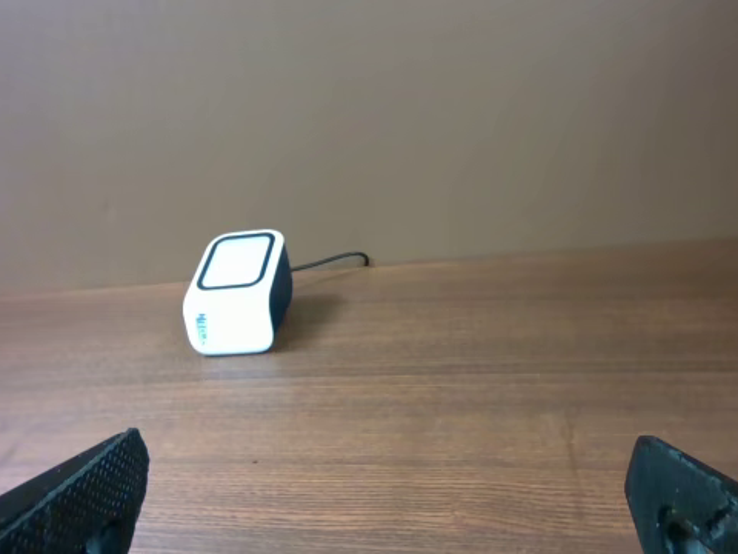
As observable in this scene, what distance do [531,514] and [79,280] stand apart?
682mm

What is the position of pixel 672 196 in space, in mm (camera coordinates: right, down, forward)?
(346, -92, 552)

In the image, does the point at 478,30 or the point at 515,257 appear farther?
the point at 515,257

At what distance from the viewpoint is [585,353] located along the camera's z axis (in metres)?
0.42

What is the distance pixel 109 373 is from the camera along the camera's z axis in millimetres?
507

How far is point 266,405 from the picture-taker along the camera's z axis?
16.53 inches

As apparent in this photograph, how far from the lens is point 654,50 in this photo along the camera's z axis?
490mm

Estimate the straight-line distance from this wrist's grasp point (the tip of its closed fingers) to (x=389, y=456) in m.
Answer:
0.27

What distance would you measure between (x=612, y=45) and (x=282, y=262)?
40.6 cm

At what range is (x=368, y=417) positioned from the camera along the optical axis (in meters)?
0.39

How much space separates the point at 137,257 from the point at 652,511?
712 millimetres

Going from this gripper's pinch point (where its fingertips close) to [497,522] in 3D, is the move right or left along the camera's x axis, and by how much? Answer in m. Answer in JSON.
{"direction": "right", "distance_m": 0.072}

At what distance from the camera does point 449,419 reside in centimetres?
37.2

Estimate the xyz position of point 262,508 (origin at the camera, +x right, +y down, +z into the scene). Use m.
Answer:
(-0.069, 0.149, 0.324)

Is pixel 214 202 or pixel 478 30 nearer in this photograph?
pixel 478 30

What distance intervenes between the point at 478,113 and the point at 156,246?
0.45m

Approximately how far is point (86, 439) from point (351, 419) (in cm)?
22.2

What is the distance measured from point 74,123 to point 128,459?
65.3 centimetres

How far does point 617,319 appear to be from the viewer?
0.46 metres

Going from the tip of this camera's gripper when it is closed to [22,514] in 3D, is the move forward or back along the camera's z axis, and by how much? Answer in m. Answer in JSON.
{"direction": "back", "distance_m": 0.029}

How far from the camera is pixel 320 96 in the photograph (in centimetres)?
56.0

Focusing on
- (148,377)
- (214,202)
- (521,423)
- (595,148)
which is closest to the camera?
(521,423)

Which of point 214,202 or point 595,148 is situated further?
point 214,202

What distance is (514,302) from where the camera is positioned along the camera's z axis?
510mm

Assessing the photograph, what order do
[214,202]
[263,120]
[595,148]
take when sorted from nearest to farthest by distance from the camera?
[595,148]
[263,120]
[214,202]

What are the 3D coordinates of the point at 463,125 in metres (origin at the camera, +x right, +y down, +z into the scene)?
(0.106, -0.169, 0.552)

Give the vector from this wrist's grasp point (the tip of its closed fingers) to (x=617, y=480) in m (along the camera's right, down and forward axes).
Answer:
(0.149, 0.090, 0.204)
